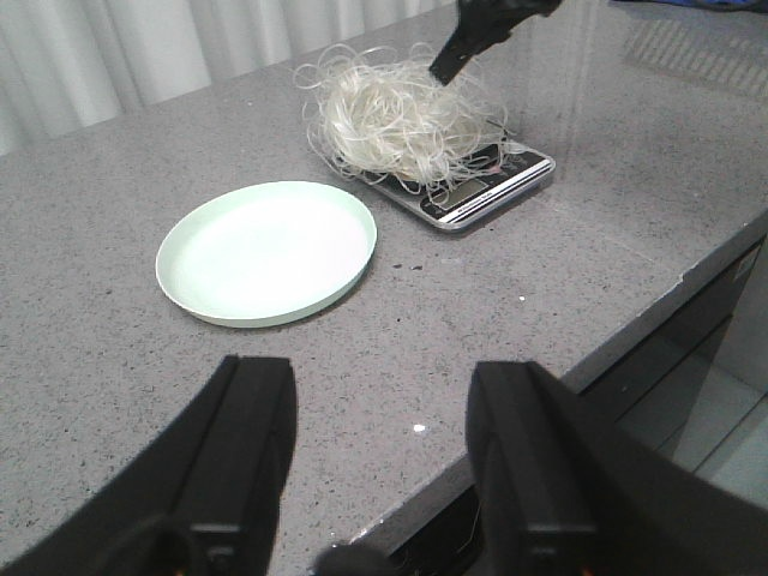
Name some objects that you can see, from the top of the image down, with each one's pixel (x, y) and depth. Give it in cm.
- pile of cream string: [373, 115], 51.8 cm
- white oval plate: [281, 252], 50.4 cm

